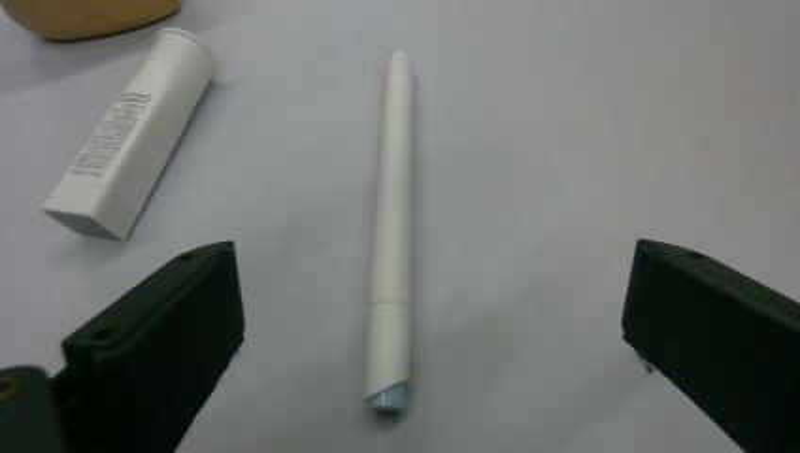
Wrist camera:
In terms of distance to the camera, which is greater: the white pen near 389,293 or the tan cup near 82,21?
the tan cup
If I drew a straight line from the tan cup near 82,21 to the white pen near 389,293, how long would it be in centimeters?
20.4 cm
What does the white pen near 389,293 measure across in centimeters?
1.2 cm
